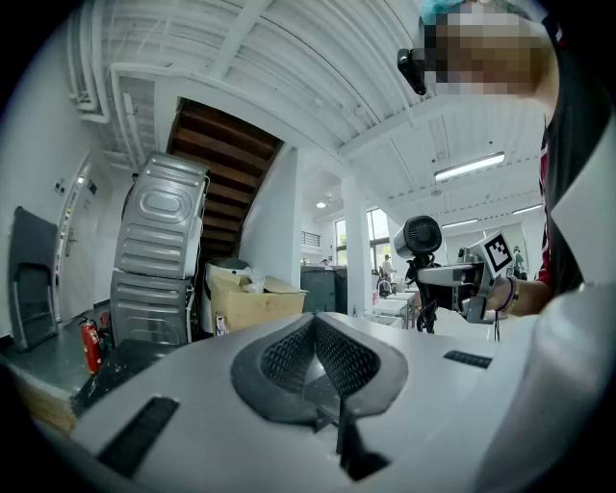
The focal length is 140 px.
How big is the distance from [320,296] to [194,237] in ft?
4.352

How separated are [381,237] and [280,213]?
11.314 ft

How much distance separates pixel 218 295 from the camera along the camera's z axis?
0.781 metres

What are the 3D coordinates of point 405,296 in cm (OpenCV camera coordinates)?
(193.2, 103.8, 251.8)

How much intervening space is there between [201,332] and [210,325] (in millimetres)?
160

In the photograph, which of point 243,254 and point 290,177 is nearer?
point 290,177

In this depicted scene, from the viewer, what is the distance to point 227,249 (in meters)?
2.469

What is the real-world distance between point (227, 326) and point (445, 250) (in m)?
6.009

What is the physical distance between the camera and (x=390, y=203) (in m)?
3.055

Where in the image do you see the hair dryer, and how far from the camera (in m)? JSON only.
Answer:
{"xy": [421, 237], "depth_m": 0.222}

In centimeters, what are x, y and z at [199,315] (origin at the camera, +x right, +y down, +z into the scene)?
(-125.2, 81.2, 133.2)

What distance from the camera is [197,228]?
951 mm

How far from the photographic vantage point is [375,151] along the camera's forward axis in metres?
1.818

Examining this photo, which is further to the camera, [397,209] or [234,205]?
[397,209]

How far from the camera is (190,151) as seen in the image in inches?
49.28

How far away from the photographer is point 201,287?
58.48 inches

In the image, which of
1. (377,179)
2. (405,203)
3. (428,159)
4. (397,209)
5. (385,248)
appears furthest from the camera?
(385,248)

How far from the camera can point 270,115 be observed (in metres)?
1.110
